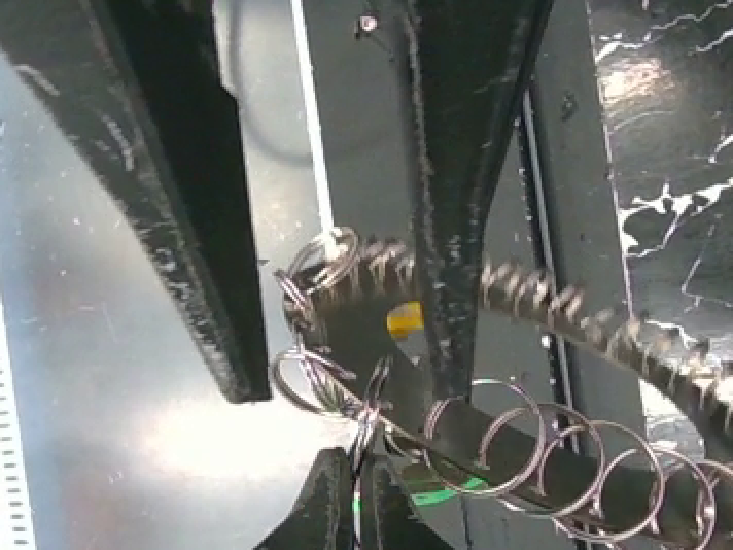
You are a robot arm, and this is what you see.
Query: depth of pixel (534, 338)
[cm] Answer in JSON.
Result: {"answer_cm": 41.5}
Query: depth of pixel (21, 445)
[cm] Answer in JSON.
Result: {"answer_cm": 65.6}
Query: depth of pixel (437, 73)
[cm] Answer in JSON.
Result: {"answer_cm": 9.2}
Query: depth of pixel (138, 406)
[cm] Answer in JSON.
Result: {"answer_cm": 57.8}
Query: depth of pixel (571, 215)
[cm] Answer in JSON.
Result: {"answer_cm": 41.2}
